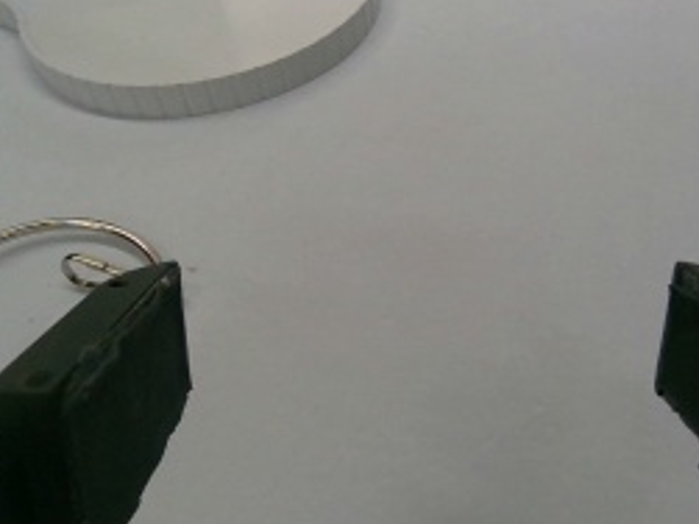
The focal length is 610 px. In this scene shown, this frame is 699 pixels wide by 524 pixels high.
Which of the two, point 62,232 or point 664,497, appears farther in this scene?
point 62,232

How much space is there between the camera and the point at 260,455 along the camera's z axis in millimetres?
159

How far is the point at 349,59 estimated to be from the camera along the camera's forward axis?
0.261 meters

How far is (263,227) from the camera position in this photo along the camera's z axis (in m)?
0.206

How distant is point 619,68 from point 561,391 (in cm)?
15.0

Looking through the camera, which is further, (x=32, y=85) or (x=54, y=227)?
(x=32, y=85)

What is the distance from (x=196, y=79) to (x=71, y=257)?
0.294 ft

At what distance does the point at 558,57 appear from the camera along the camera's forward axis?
251 millimetres

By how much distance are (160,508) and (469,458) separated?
79 millimetres

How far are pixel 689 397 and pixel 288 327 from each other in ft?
0.385

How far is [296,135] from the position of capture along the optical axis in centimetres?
23.4

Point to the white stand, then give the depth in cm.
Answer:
(157, 9), 27.8 cm

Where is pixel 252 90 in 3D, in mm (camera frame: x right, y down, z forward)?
(-39, -69, 245)

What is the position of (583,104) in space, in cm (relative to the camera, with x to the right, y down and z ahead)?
(9.1, -6.1, 23.1)

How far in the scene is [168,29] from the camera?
0.267m

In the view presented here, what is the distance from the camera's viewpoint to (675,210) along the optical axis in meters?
0.196

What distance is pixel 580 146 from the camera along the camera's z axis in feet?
0.713

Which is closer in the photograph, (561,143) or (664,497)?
(664,497)
